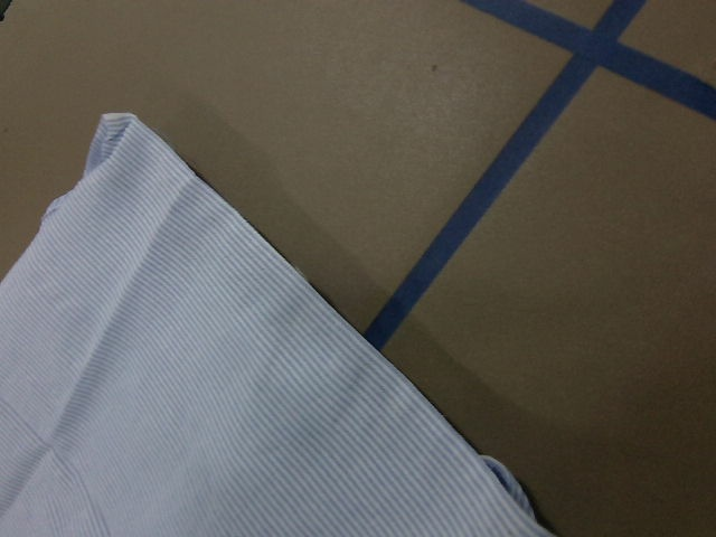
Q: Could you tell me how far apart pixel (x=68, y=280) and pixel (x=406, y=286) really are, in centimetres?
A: Around 20.4 centimetres.
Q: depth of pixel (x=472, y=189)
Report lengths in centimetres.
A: Roughly 20.3 centimetres.
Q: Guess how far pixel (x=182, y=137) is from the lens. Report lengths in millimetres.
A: Around 285 millimetres.
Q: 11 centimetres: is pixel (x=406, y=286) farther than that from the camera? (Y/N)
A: Y
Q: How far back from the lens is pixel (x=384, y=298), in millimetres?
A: Pixel (x=384, y=298) sits about 212 millimetres away.
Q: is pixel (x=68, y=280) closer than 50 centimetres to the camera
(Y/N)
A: Y
